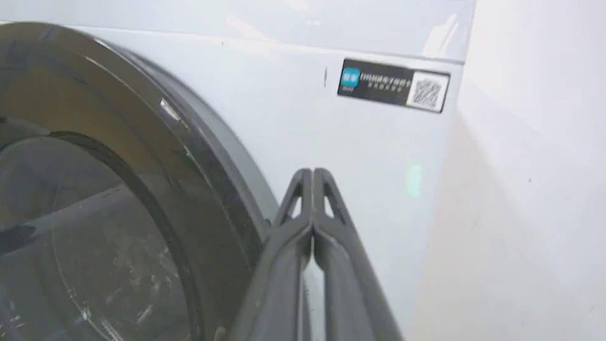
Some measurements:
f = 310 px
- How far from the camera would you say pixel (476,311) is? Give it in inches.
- 26.6 in
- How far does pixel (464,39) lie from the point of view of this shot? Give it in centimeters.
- 18.0 cm
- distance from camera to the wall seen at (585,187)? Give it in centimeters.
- 58.7 cm
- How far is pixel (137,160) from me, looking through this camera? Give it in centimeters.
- 20.1 cm
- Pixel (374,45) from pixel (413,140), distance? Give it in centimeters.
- 6.5 cm
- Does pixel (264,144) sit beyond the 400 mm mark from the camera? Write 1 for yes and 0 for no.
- 0
